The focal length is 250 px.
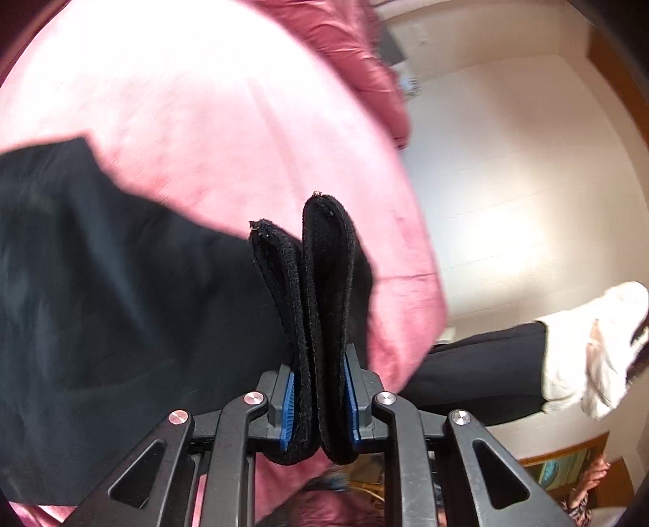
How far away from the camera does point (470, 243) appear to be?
66.54 inches

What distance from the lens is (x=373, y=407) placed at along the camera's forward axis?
2.87 inches

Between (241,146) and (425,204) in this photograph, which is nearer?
(241,146)

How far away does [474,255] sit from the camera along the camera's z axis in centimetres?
167.7

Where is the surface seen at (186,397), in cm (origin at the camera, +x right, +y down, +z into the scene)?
(-10.0, 8.6, 15.5)

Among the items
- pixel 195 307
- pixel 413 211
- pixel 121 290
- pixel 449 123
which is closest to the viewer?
pixel 121 290

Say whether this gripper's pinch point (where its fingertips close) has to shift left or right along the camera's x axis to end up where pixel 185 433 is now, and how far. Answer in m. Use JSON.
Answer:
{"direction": "left", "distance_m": 0.039}

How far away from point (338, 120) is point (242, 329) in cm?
65.9

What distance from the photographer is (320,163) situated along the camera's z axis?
0.431 m

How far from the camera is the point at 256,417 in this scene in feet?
0.238

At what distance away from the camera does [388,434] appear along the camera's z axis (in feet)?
0.208

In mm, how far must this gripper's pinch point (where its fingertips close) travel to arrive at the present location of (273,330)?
105

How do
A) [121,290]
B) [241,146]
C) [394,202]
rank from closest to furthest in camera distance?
[121,290] < [241,146] < [394,202]

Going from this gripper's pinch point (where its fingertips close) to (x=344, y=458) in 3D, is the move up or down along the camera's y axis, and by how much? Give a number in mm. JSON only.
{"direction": "down", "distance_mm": 40}

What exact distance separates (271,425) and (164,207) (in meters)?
0.189

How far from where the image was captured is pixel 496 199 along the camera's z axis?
1547 mm

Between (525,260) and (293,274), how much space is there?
6.757 feet

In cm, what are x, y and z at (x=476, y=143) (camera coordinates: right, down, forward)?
(134.4, -119.6, 158.5)

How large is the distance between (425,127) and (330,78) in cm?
157.5

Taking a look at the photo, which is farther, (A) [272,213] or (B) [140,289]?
(A) [272,213]

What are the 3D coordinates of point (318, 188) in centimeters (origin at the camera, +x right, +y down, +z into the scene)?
(-0.2, -15.9, 39.9)

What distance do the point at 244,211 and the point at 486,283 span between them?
1.943m

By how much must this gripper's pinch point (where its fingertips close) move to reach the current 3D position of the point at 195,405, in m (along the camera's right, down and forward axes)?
(-0.095, 0.059, 0.027)

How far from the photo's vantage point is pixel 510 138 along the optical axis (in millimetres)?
1395

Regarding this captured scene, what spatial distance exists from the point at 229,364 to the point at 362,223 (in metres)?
0.423

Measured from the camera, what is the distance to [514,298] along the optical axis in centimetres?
148.6

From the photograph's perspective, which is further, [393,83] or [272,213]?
[393,83]
